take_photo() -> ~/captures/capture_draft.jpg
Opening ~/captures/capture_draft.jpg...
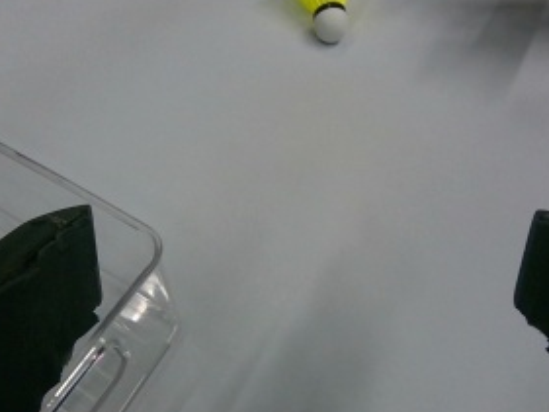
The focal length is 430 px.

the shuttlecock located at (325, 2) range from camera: 33.5 cm.
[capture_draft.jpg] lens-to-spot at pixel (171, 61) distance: 32.4 cm.
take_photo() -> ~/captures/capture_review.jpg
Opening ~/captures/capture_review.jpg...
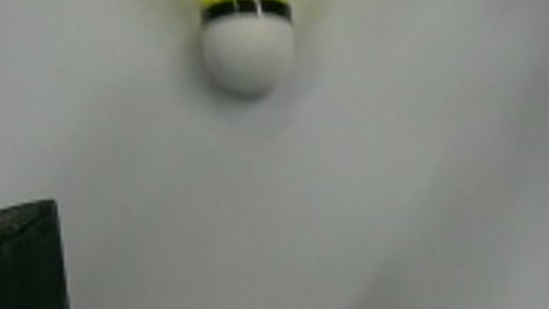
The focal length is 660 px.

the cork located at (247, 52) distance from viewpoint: 18.9 cm.
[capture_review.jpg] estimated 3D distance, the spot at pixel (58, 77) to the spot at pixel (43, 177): 3.3 cm.
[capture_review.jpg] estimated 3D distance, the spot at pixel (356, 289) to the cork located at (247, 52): 7.4 cm.
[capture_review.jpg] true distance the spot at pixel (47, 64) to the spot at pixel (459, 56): 13.1 cm.
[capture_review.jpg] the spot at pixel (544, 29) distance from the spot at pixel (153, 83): 13.2 cm.
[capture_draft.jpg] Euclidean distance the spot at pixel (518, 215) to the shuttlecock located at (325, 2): 21.3 cm.
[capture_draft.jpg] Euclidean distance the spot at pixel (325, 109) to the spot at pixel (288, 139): 4.1 cm.
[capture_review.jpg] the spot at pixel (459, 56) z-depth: 21.6 cm.
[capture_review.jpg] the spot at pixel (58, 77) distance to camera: 20.8 cm.
